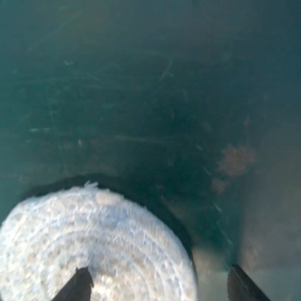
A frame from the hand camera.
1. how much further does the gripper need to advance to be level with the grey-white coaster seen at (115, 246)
Roughly 0.8 cm ahead of the tips.
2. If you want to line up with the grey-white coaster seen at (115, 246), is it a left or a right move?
Left, I think.
